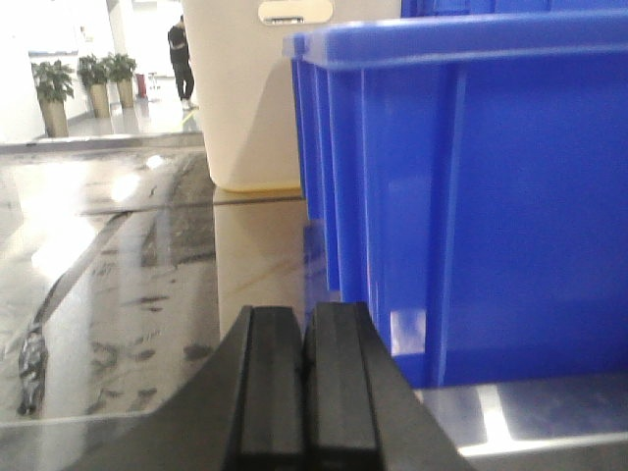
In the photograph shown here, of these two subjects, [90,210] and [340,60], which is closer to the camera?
[340,60]

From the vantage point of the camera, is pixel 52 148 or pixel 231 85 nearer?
pixel 231 85

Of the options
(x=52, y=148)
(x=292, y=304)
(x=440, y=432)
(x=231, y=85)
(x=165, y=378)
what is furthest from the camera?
(x=52, y=148)

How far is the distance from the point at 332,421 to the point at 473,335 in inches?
6.48

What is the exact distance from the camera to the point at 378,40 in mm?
161

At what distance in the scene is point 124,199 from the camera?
57.1cm

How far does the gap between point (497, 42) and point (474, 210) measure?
67 millimetres

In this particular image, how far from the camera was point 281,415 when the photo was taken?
0.077m

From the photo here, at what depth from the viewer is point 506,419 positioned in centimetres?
20.7

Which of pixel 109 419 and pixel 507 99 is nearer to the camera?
pixel 507 99

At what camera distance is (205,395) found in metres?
0.078

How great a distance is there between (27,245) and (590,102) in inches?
18.00

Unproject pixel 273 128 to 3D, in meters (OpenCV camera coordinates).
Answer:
(-0.033, -0.095, 0.529)

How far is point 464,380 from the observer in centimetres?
22.8

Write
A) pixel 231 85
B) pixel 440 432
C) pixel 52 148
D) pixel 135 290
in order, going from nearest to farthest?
pixel 440 432, pixel 135 290, pixel 231 85, pixel 52 148

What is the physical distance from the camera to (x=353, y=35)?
0.533 feet

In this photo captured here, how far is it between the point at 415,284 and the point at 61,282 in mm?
287

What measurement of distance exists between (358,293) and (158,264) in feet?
0.715

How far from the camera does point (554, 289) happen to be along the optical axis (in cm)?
21.6

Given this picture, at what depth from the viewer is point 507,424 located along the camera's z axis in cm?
20.4

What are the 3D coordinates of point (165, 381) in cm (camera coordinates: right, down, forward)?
(-7.2, 8.7, 25.6)

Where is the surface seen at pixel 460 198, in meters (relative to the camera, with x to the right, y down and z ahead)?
(0.064, -0.007, 0.197)
